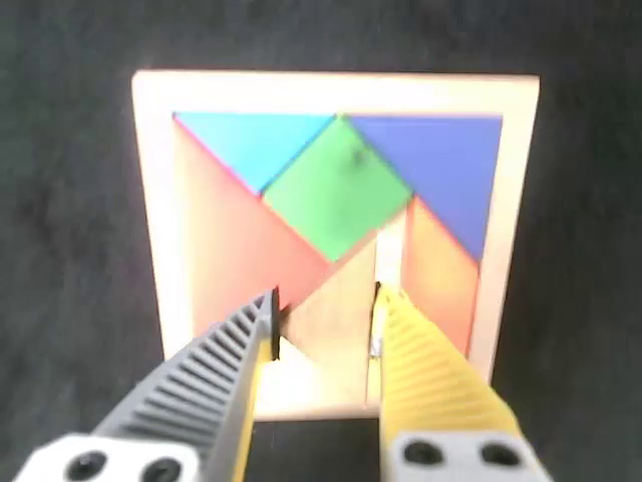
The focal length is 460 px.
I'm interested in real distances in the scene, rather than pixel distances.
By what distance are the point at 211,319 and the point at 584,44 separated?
14.8 centimetres

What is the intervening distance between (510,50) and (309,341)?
0.343ft

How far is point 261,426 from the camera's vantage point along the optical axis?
18.1cm

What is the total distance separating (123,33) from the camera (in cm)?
13.5

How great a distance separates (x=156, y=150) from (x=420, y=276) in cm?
9.8

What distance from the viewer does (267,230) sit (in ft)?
0.49

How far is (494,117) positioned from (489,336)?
0.260 ft

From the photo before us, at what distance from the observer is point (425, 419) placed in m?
0.08

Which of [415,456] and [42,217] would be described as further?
[42,217]

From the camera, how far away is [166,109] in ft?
0.45

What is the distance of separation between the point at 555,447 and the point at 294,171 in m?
0.16

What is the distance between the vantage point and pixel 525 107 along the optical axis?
0.14m

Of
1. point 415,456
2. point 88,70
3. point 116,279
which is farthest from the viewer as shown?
point 116,279

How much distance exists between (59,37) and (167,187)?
0.05 meters

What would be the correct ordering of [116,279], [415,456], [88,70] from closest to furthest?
[415,456], [88,70], [116,279]

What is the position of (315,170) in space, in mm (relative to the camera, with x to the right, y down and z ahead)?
(2, -20, 143)

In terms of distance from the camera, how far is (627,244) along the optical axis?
159 millimetres

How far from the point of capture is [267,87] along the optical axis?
138 mm

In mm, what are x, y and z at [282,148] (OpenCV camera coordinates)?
(-9, -27, 141)

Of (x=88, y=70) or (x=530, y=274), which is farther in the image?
(x=530, y=274)

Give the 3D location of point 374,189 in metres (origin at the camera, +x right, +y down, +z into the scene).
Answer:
(0.021, -0.014, 0.145)

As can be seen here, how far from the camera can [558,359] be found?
0.17 metres
